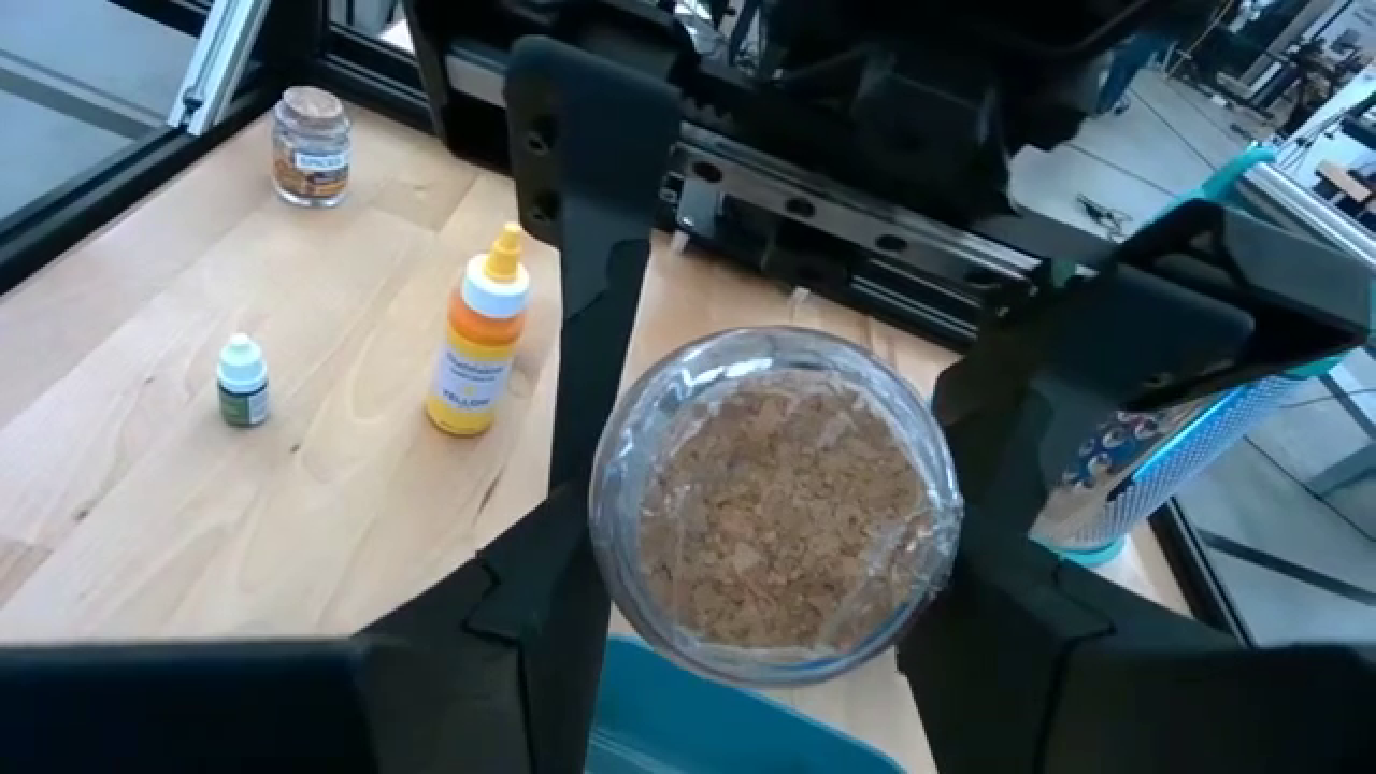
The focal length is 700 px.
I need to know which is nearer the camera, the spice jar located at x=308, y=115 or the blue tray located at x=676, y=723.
The blue tray.
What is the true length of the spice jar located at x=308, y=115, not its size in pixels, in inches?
2.6 in.
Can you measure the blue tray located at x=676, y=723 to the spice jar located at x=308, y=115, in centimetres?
37.0 cm.
